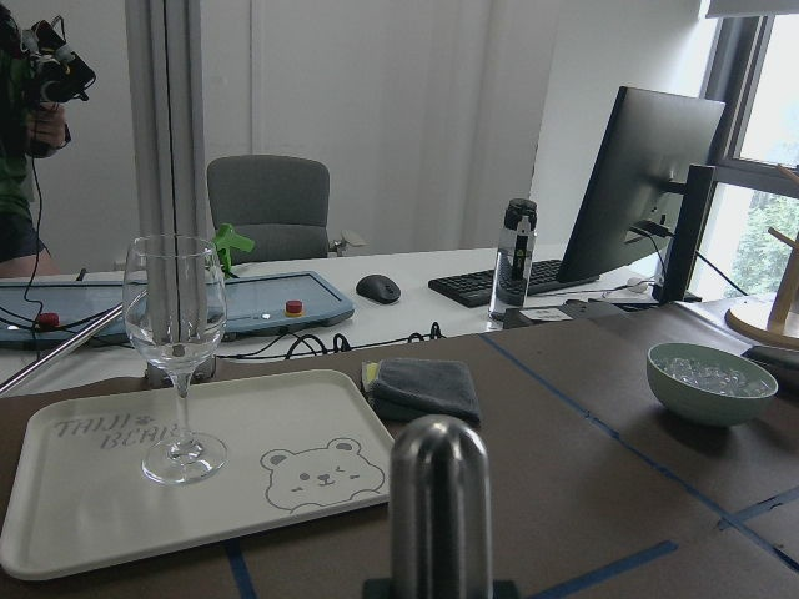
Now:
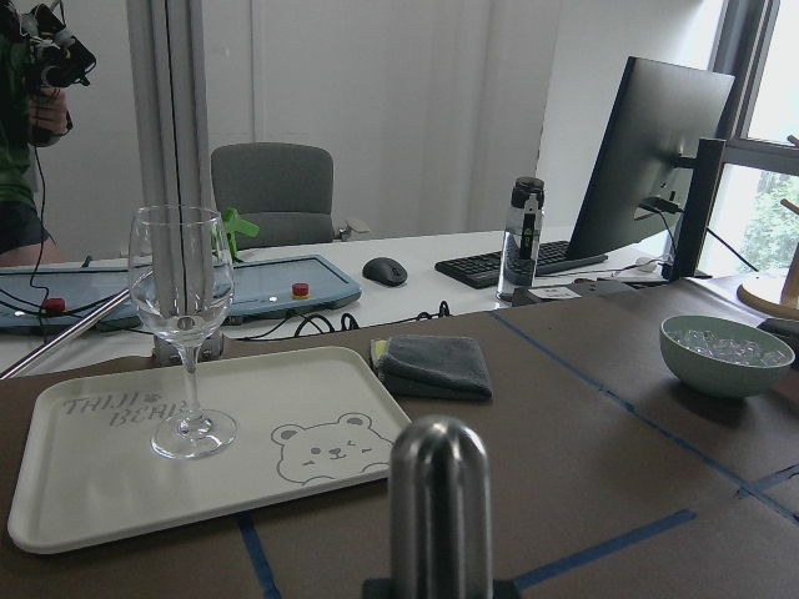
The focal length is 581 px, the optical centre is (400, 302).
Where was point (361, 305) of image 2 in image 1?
[354, 323]
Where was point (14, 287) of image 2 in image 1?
[8, 301]
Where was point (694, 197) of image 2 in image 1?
[684, 222]
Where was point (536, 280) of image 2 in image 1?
[527, 299]
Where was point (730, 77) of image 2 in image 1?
[721, 105]
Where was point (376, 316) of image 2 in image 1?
[368, 335]
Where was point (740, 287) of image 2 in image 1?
[728, 312]
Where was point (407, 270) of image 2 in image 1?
[400, 287]
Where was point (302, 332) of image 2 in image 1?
[295, 351]
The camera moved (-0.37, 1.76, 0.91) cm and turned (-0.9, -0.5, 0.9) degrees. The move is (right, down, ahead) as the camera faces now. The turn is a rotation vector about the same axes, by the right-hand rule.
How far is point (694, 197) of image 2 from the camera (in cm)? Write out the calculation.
Match in image 1: (684, 222)
Lens distortion: small
Without the rotation = (684, 222) rotated by (0.9, 0.5, -0.9) degrees = (690, 208)
Parallax in y = 208 - 197 = 11 px
Pixels from centre = 208 - 302 = -94 px
Depth = (focal length · move down - pixels from centre · move ahead) / parallax = (581 · 1.76 - (-94) · 0.91) / 11 = (1022.56 - (-85.54)) / 11 = 1108.1 / 11 = 100.7 cm
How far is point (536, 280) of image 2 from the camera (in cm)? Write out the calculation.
Match in image 1: (527, 299)
Lens distortion: small
Without the rotation = (527, 299) rotated by (0.9, 0.5, -0.9) degrees = (532, 288)
Parallax in y = 288 - 280 = 8 px, too small to triangulate
Depth ≈ 121.2 cm
